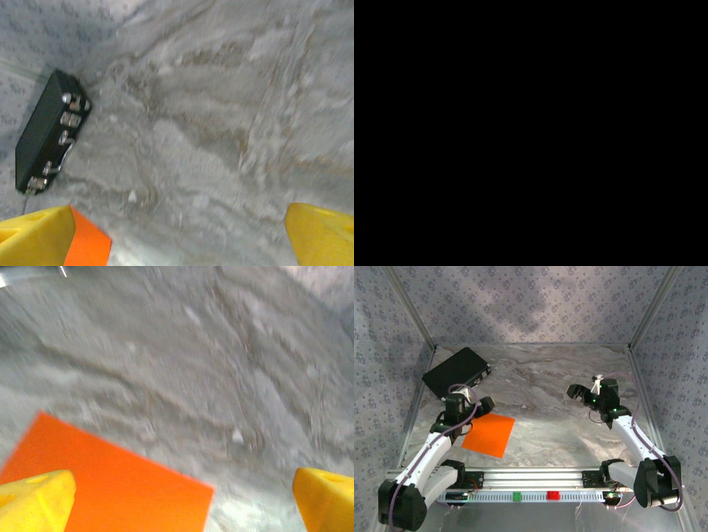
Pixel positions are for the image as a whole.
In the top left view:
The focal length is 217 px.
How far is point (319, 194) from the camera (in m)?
0.187
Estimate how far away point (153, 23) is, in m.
0.445
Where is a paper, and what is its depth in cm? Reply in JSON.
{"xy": [85, 246], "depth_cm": 39.9}
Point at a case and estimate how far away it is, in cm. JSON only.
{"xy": [47, 138], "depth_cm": 49.9}
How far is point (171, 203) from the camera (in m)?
0.293
